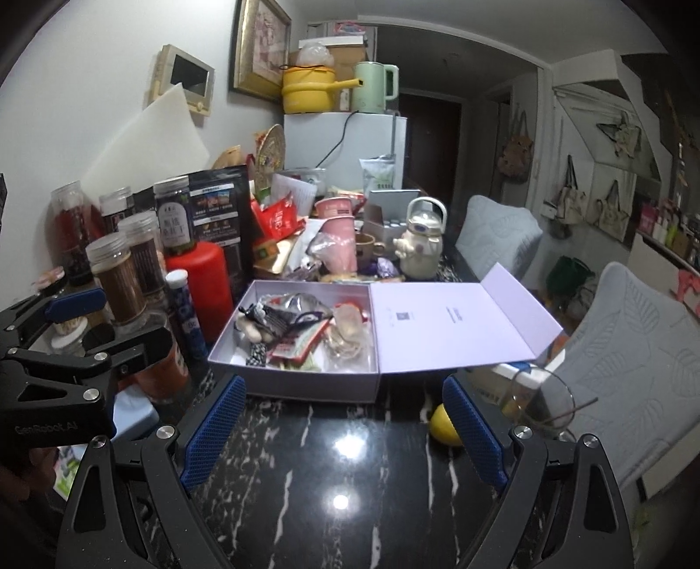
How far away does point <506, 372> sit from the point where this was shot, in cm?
Around 29.3 cm.

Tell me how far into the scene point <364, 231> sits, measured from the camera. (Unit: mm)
It's about 726 mm away.

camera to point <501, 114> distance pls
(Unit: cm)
Close to 213.2 cm.

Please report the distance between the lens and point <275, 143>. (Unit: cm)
Its depth is about 70.6 cm.

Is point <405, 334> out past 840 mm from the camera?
nope

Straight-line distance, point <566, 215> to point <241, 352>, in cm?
218.8 cm

